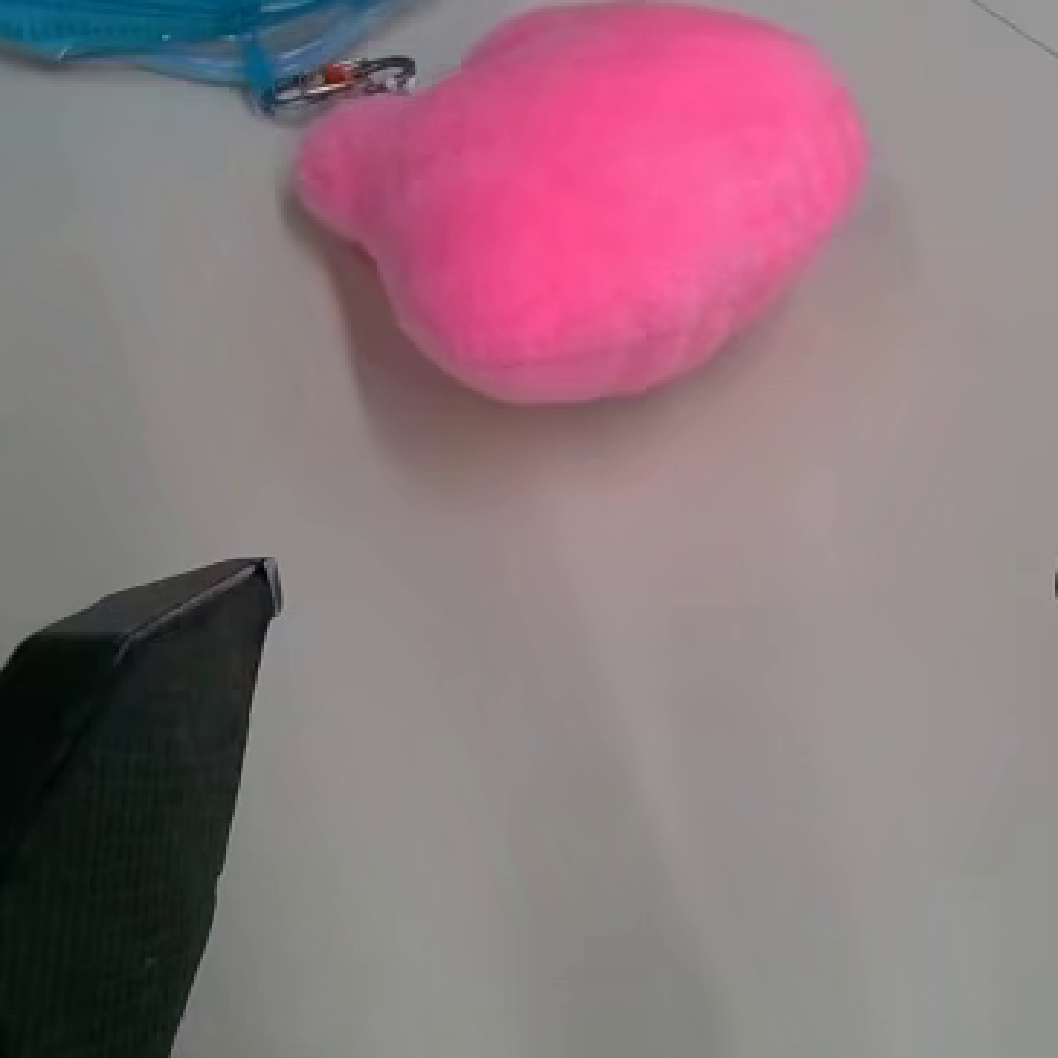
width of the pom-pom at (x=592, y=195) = 9 cm
